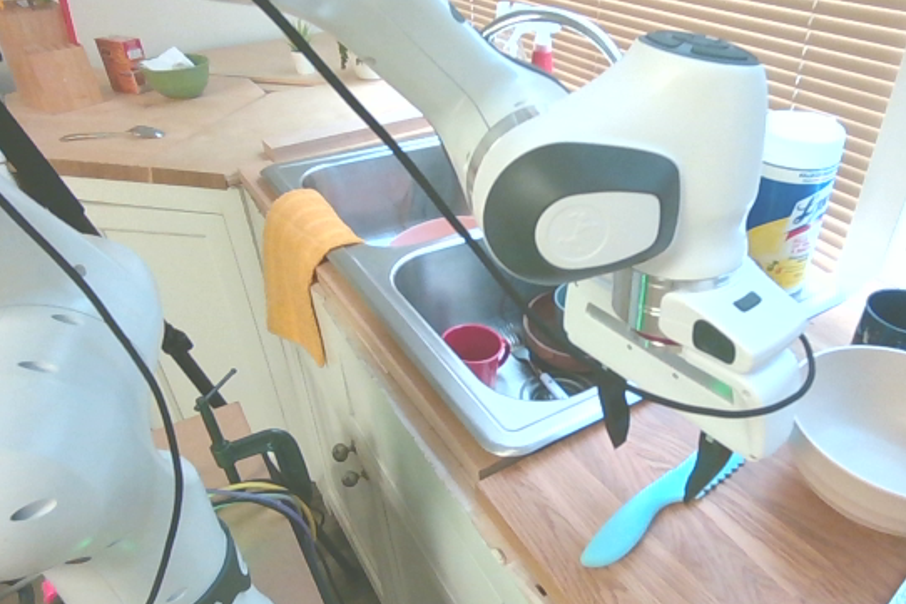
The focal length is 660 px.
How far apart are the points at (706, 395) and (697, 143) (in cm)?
17.7
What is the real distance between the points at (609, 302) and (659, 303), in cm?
8.1
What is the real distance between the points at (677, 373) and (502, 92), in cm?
22.3
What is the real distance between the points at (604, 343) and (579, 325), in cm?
3.0
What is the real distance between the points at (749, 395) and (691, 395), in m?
0.06
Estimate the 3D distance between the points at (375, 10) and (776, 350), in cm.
30.5
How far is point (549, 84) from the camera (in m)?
0.42
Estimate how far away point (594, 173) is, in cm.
33.7
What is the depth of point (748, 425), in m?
0.43
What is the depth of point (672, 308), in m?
0.41
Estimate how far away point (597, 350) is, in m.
0.54
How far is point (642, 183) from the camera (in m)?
0.34
